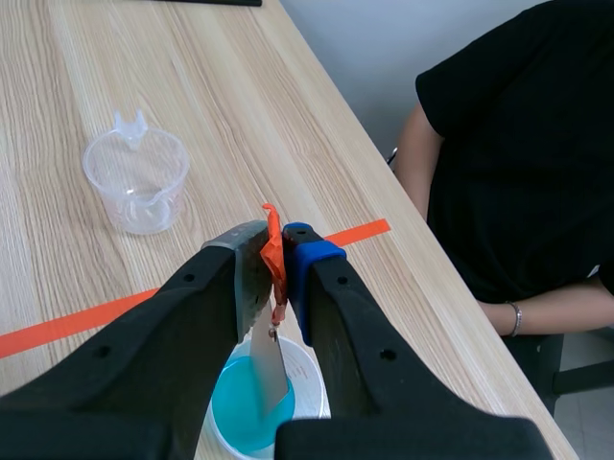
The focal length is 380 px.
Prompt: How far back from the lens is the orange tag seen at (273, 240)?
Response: 4.6 in

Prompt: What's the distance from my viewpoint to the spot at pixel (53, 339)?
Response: 13.3 in

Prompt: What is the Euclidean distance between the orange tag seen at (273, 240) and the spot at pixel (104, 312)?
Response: 12.6 in

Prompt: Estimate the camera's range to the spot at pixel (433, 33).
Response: 32.0 in

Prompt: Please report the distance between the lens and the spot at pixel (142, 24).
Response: 22.9 in

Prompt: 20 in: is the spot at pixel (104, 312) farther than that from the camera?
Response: No

